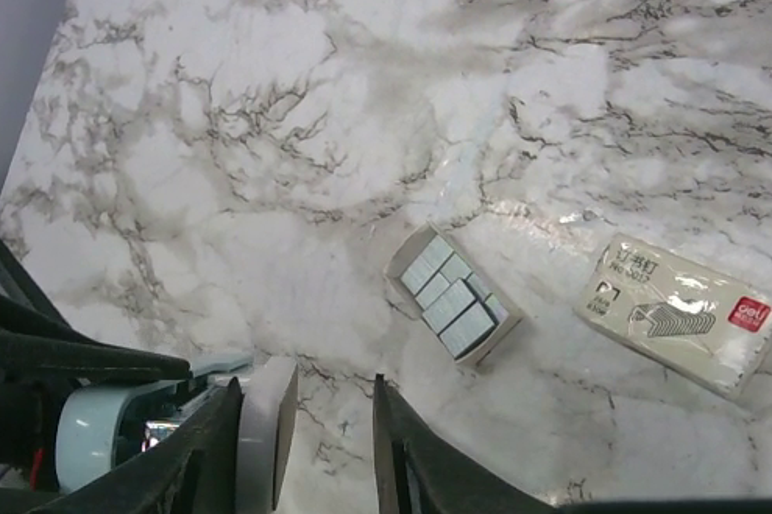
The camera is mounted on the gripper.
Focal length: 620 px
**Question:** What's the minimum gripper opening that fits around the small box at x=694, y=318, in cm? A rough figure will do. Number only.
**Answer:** 3

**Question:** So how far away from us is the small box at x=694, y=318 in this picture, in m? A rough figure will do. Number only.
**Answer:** 0.18

